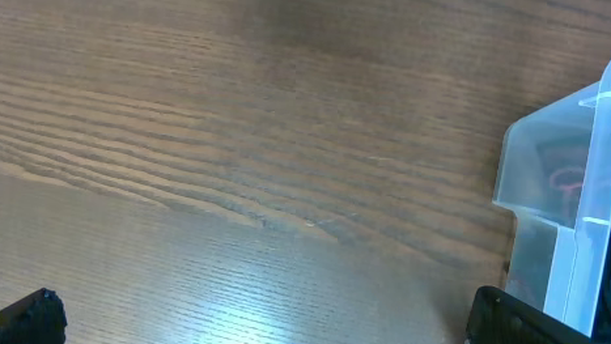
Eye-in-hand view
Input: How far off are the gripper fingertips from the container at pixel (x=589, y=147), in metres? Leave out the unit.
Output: 0.187
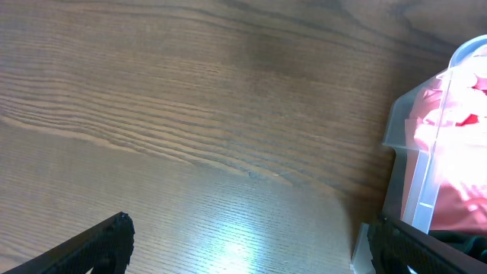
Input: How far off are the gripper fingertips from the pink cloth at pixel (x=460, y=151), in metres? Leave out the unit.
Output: 0.225
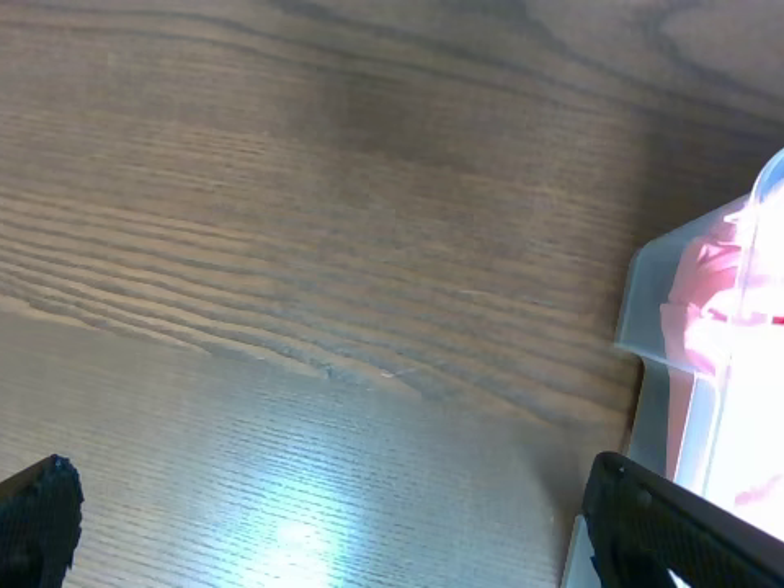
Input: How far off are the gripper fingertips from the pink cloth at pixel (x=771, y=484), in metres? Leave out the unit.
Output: 0.243
